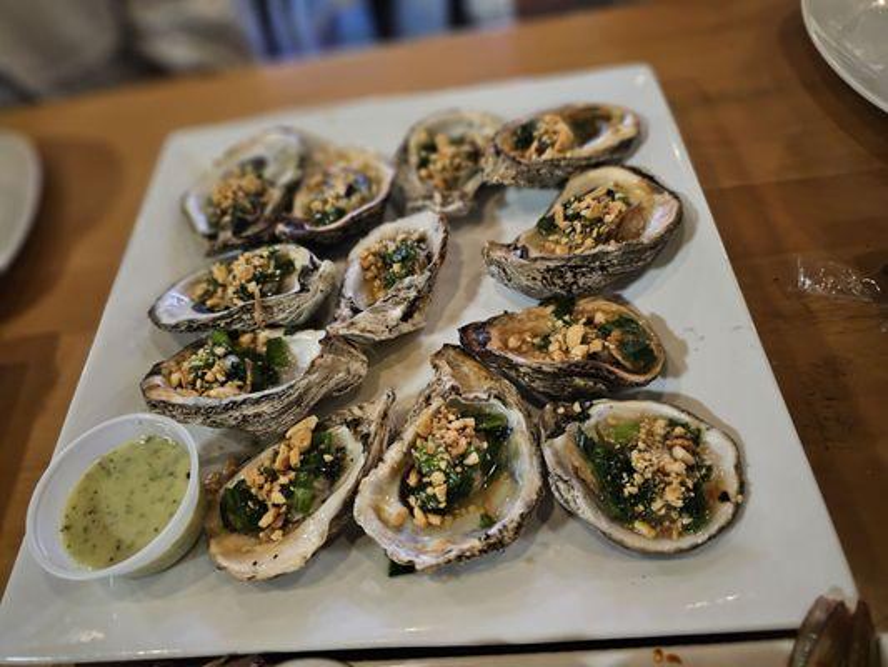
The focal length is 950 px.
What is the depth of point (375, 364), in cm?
36.7
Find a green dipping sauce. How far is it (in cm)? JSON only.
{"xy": [125, 501], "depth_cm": 32.8}
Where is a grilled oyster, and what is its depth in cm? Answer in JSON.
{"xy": [252, 379], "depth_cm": 35.3}
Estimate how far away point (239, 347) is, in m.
0.363
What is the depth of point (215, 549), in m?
0.320
